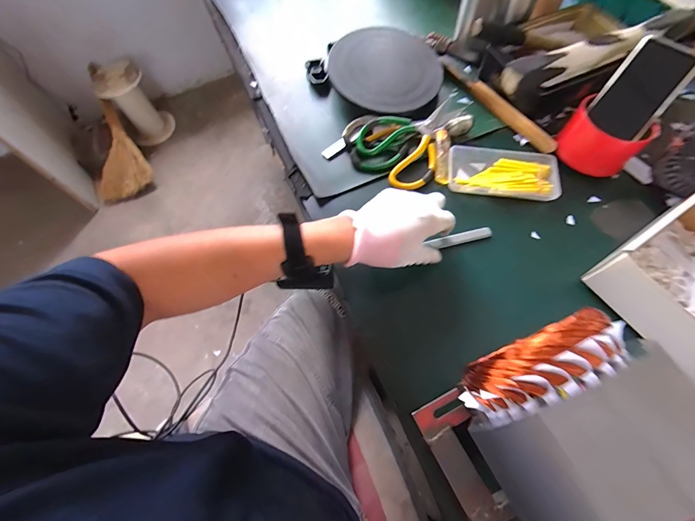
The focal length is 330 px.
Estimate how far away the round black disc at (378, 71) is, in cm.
58.0
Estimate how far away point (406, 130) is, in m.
0.522
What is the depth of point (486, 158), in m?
0.493
